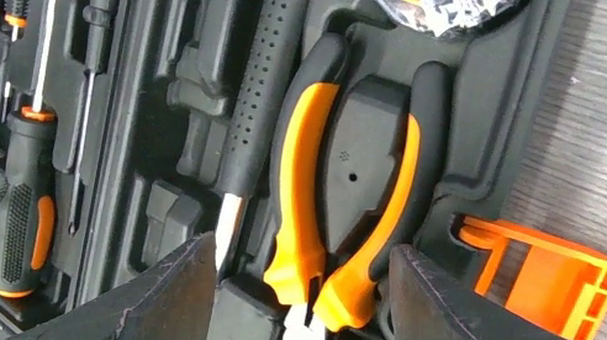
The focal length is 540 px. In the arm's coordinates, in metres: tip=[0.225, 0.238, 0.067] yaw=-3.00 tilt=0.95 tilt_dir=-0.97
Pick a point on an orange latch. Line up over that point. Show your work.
Orange latch: pixel (568, 282)
Going straight down, the gripper lands at: (347, 240)
Error right in the picture: about 0.063 m
Error up in the picture: about -0.010 m
Picture right, in the arm's axes = (cos(yaw), sin(yaw)) = (cos(-3.00), sin(-3.00)) = (-0.990, -0.141)
Picture up, in the arm's axes = (-sin(yaw), cos(yaw)) = (0.141, -0.990)
Move = error right * picture right + error up * picture up = 0.063 * (-0.990, -0.141) + (-0.010) * (0.141, -0.990) = (-0.064, 0.001) m
Target = tip + move = (0.225, 0.238) + (-0.064, 0.001) = (0.161, 0.239) m
Length of the move = sqrt((-0.064)^2 + 0.001^2) = 0.064 m
Lined up to begin with (within 0.02 m)? 0.064 >= 0.02, so no
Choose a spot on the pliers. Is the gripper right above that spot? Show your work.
Pliers: pixel (342, 308)
Going straight down, the gripper lands at: (347, 240)
Error right in the picture: about 0.001 m
Error up in the picture: about -0.021 m
Picture right, in the arm's axes = (cos(yaw), sin(yaw)) = (cos(-3.00), sin(-3.00)) = (-0.990, -0.141)
Picture up, in the arm's axes = (-sin(yaw), cos(yaw)) = (0.141, -0.990)
Move = error right * picture right + error up * picture up = 0.001 * (-0.990, -0.141) + (-0.021) * (0.141, -0.990) = (-0.004, 0.021) m
Target = tip + move = (0.225, 0.238) + (-0.004, 0.021) = (0.221, 0.259) m
Length of the move = sqrt((-0.004)^2 + 0.021^2) = 0.021 m
Lined up (within 0.02 m)? 0.021 >= 0.02, so no
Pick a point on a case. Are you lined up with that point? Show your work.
Case: pixel (190, 15)
Going straight down, the gripper lands at: (347, 240)
Error right in the picture: about -0.069 m
Error up in the picture: about 0.082 m
Picture right, in the arm's axes = (cos(yaw), sin(yaw)) = (cos(-3.00), sin(-3.00)) = (-0.990, -0.141)
Picture up, in the arm's axes = (-sin(yaw), cos(yaw)) = (0.141, -0.990)
Move = error right * picture right + error up * picture up = -0.069 * (-0.990, -0.141) + 0.082 * (0.141, -0.990) = (0.080, -0.071) m
Target = tip + move = (0.225, 0.238) + (0.080, -0.071) = (0.305, 0.167) m
Length of the move = sqrt(0.080^2 + (-0.071)^2) = 0.107 m
Lined up (within 0.02 m)? 0.107 >= 0.02, so no
